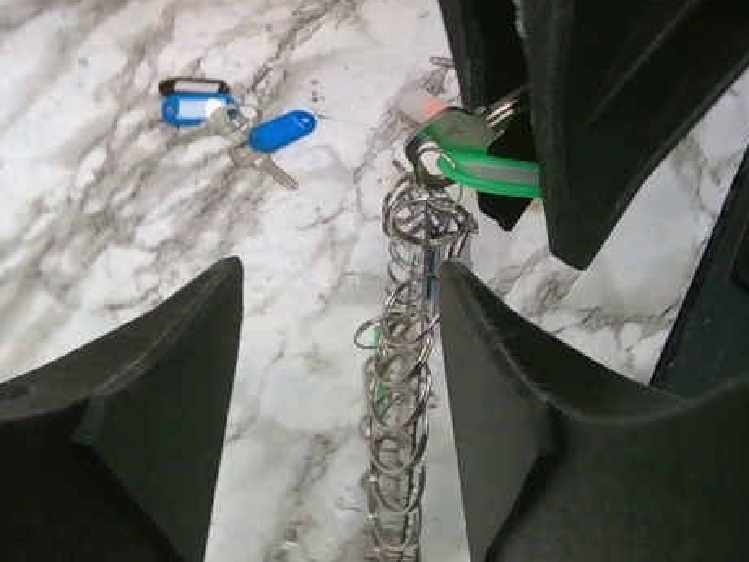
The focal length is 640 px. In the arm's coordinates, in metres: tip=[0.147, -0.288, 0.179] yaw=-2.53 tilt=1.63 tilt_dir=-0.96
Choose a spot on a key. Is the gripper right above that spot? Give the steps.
Key: at (242, 155)
Spot straight below the gripper: (330, 506)
Error right in the picture ≈ -0.063 m
Error up in the picture ≈ 0.204 m
Picture right, in the arm's axes = (cos(yaw), sin(yaw)) = (cos(-2.53), sin(-2.53)) = (-0.819, -0.574)
Picture up, in the arm's axes = (-sin(yaw), cos(yaw)) = (0.574, -0.819)
Move = error right · picture right + error up · picture up = -0.063 · (-0.819, -0.574) + 0.204 · (0.574, -0.819) = (0.169, -0.131) m
Target = tip + move = (0.147, -0.288) + (0.169, -0.131) = (0.316, -0.419) m
Length of the move = √(0.169² + (-0.131)²) = 0.214 m
Lined up (within 0.02 m)? 0.214 ≥ 0.02, so no
